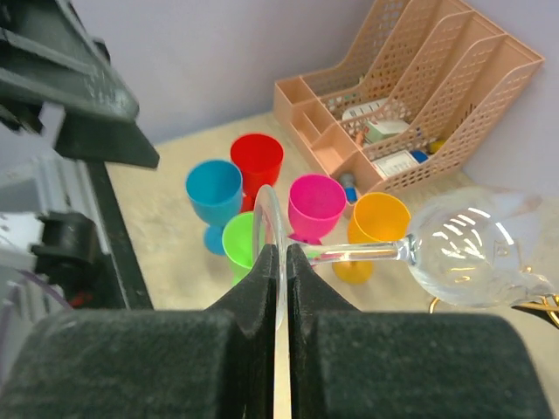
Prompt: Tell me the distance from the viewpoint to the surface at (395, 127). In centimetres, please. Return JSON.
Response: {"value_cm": 74.7}

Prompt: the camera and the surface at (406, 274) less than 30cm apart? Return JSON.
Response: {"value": false}

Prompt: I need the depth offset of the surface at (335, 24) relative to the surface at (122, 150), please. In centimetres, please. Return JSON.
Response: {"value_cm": 51.0}

